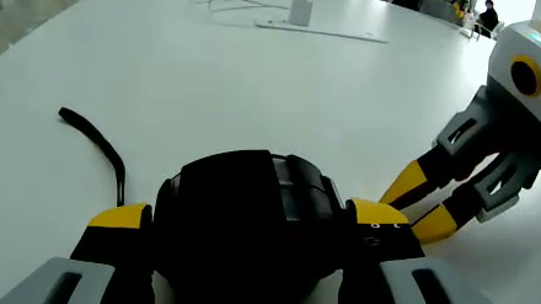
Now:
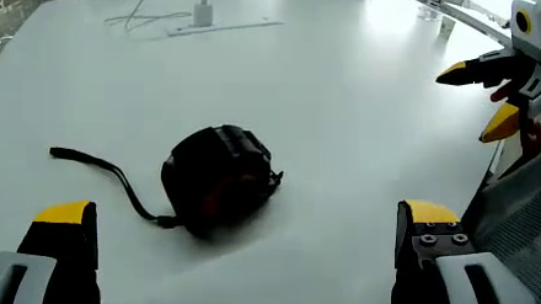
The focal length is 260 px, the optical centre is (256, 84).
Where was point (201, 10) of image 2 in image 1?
[298, 6]
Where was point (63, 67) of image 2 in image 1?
[126, 30]
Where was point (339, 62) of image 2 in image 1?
[446, 101]
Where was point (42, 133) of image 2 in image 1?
[69, 93]
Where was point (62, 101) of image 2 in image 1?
[106, 63]
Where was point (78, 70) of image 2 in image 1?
[140, 37]
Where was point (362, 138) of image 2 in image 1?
hidden
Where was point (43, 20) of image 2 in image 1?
out of view
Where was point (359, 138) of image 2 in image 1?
hidden
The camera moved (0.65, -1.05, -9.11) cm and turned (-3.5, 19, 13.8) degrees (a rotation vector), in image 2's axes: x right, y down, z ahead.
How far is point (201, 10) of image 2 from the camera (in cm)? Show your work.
Same point in image 1: (298, 6)
Lens distortion: small
Without the rotation = (298, 6) rotated by (3.5, -19, -13.8) degrees = (189, -10)
Parallax in y = -10 - 10 = -20 px
Pixels from centre = -10 - 84 = -94 px
Depth = (focal length · move down - pixels from centre · move ahead) / parallax = (260 · (-1.05) - (-94) · (-9.11)) / (-20) = (-273 - 856.34) / (-20) = -1129.34 / (-20) = 56.5 cm
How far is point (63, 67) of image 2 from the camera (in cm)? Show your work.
Same point in image 1: (126, 30)
Lens distortion: too large to triangulate
Depth by eye ≈ 38.8 cm
